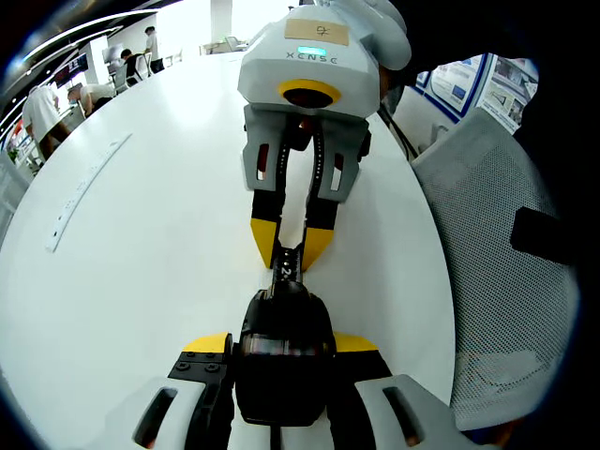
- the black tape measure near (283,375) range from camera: 2.6in
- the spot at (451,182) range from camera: 8.9in
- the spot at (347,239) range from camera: 8.0in
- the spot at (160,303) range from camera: 5.8in
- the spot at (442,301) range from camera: 6.8in
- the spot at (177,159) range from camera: 9.7in
